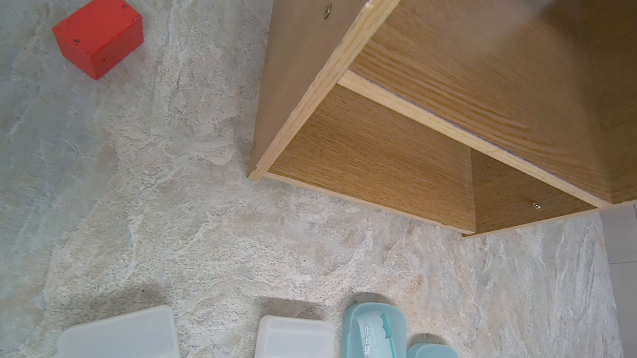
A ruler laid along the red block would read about 6cm.
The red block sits 23cm from the camera.
